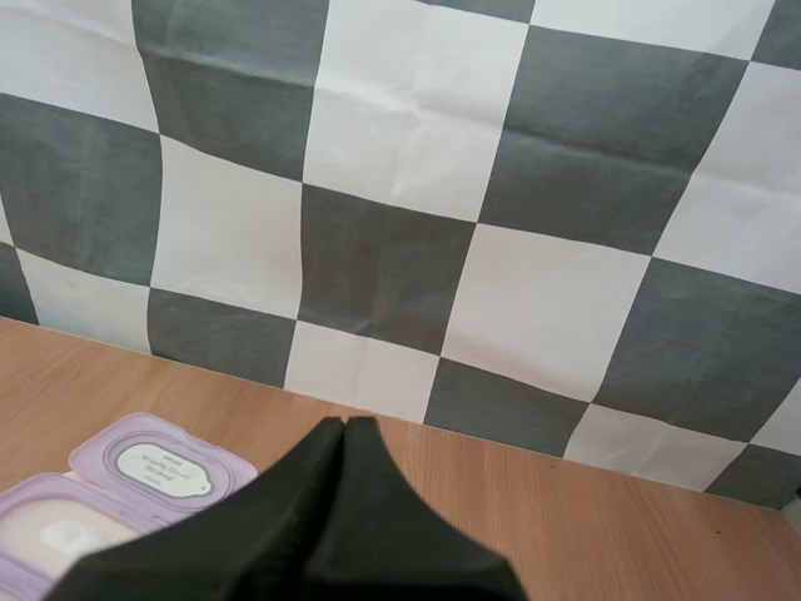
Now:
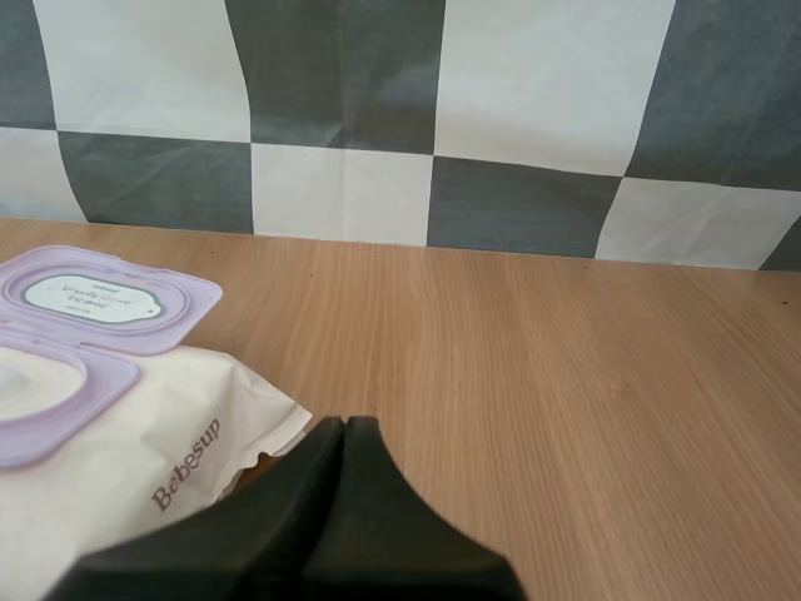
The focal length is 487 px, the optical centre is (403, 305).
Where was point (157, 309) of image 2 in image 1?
[208, 487]
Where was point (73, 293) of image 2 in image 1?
[150, 463]
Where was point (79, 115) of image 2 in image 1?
[170, 278]
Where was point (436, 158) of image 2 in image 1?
[441, 359]
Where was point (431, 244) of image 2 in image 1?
[427, 423]
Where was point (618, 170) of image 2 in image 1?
[587, 398]
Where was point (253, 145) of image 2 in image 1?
[298, 322]
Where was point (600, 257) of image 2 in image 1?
[567, 458]
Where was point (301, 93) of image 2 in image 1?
[344, 295]
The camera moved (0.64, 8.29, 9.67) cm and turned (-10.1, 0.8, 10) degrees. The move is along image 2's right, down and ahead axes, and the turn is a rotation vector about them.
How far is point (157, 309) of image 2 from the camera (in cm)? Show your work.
In image 1: (208, 487)
Lens distortion: small
Corrected for the turn = (208, 487) rotated by (10.1, -0.8, -10) degrees = (236, 425)
Parallax in y = 425 - 309 = 116 px
Pixels from centre = 425 - 305 = 120 px
Depth = (focal length * move down - pixels from centre * move ahead) / parallax = (487 * 8.29 - 120 * 9.67) / 116 = (4037.23 - 1160.4) / 116 = 2876.83 / 116 = 24.8 cm
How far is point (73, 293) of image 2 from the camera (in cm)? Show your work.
In image 1: (150, 463)
Lens distortion: small
Corrected for the turn = (150, 463) rotated by (10.1, -0.8, -10) degrees = (176, 413)
Parallax in y = 413 - 293 = 120 px
Pixels from centre = 413 - 305 = 108 px
Depth = (focal length * move down - pixels from centre * move ahead) / parallax = (487 * 8.29 - 108 * 9.67) / 120 = (4037.23 - 1044.36) / 120 = 2992.87 / 120 = 24.9 cm
